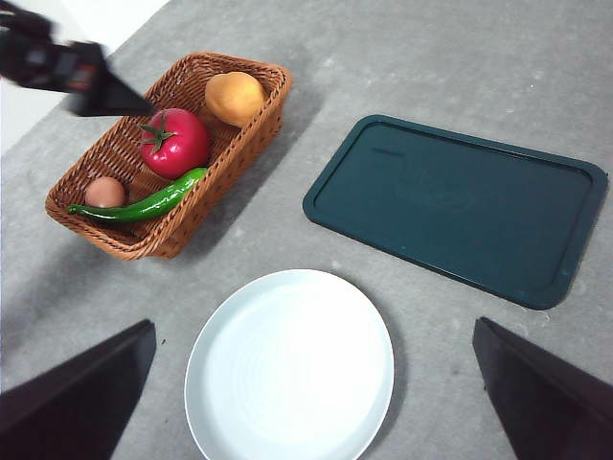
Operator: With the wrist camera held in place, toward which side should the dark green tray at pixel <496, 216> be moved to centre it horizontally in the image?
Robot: left
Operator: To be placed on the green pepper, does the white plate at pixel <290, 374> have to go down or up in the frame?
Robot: up
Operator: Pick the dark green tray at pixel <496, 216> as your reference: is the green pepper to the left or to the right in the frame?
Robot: left
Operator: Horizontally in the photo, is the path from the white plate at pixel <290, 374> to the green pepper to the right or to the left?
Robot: left
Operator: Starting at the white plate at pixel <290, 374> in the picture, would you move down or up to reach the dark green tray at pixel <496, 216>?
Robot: up
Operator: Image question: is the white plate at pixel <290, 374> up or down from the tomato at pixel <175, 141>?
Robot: down
